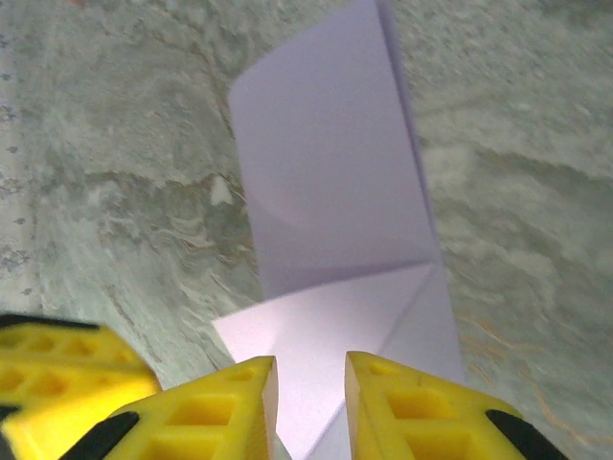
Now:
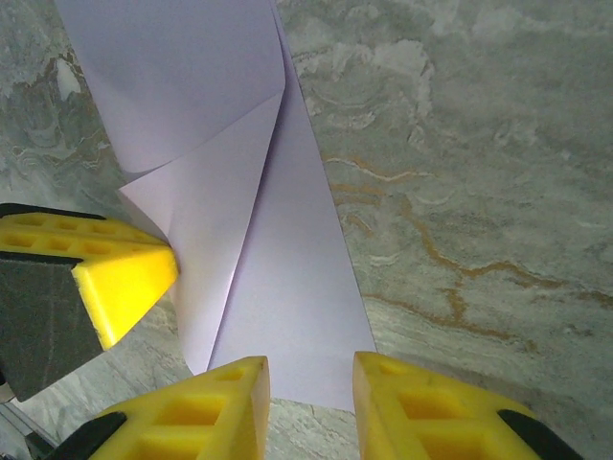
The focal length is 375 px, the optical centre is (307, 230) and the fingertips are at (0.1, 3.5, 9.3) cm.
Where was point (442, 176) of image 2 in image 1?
[561, 358]
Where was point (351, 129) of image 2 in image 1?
[482, 302]
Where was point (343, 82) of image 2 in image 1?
[480, 267]
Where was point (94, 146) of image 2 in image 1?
[234, 246]
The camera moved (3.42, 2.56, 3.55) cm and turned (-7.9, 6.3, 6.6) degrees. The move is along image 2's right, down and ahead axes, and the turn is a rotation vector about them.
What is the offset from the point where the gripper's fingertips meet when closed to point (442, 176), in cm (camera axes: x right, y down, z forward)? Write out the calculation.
Match in image 1: (561, 358)
Lens distortion: small
Corrected for the turn = (561, 358) rotated by (7.9, -6.3, -6.6) degrees = (507, 272)
Parallax in y = 272 - 176 = 96 px
Pixels from centre = 272 - 230 = 42 px
Depth = (focal length * move down - pixels from centre * move ahead) / parallax = (375 * 2.56 - 42 * 3.55) / 96 = (960 - 149.1) / 96 = 810.9 / 96 = 8.4 cm
Right of the camera = (x - centre x) * depth / focal length = (442 - 307) * 8.4 / 375 = 3.0 cm
Down from the camera = (y - centre y) * depth / focal length = (176 - 230) * 8.4 / 375 = -1.2 cm
From the fingertips = (right, down, depth) - fingertips = (3.0, -1.2, 8.4) - (0.1, 3.5, 9.3) = (2.9, -4.7, -0.9) cm
Would the fingertips close on that exact spot? no
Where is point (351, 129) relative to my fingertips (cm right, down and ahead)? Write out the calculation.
Match in image 1: (482, 302)
Lens distortion: small
Corrected for the turn = (482, 302) rotated by (7.9, -6.3, -6.6) degrees = (436, 231)
Parallax in y = 231 - 129 = 102 px
Pixels from centre = 231 - 230 = 1 px
Depth = (focal length * move down - pixels from centre * move ahead) / parallax = (375 * 2.56 - 1 * 3.55) / 102 = (960 - 3.55) / 102 = 956.45 / 102 = 9.4 cm
Right of the camera = (x - centre x) * depth / focal length = (351 - 307) * 9.4 / 375 = 1.1 cm
Down from the camera = (y - centre y) * depth / focal length = (129 - 230) * 9.4 / 375 = -2.5 cm
From the fingertips = (right, down, depth) - fingertips = (1.1, -2.5, 9.4) - (0.1, 3.5, 9.3) = (1.0, -6.0, 0.1) cm
Would the fingertips close on that exact spot? no
